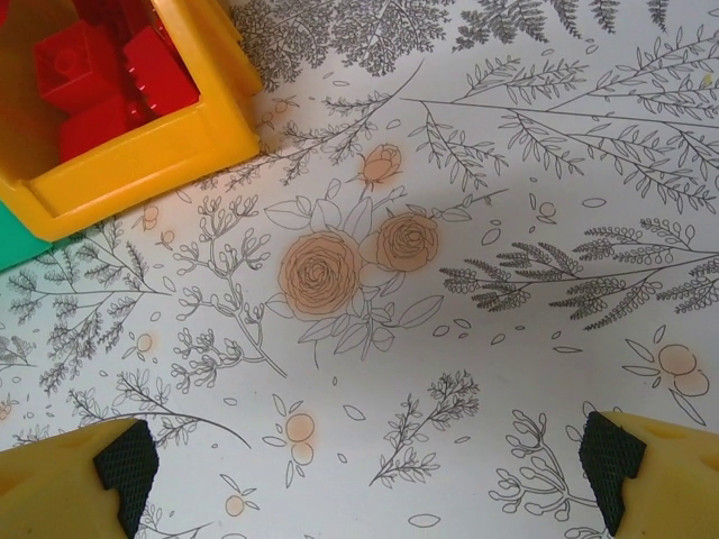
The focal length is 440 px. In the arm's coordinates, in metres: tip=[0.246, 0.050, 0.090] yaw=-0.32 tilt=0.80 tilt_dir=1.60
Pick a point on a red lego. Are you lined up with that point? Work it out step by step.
Red lego: pixel (79, 67)
Spot straight below the gripper: (434, 422)
Gap right in the image ≈ -0.151 m
Gap up in the image ≈ 0.164 m
Image right, in the arm's axes = (cos(yaw), sin(yaw)) = (cos(-0.32), sin(-0.32)) = (0.949, -0.315)
Image up, in the arm's axes = (-sin(yaw), cos(yaw)) = (0.315, 0.949)
Move = gap right * image right + gap up * image up = -0.151 * (0.949, -0.315) + 0.164 * (0.315, 0.949) = (-0.092, 0.203) m
New position = tip + move = (0.246, 0.050) + (-0.092, 0.203) = (0.154, 0.253) m
Distance to move = sqrt((-0.092)^2 + 0.203^2) = 0.223 m
Lined up (within 0.02 m)? 0.223 >= 0.02, so no
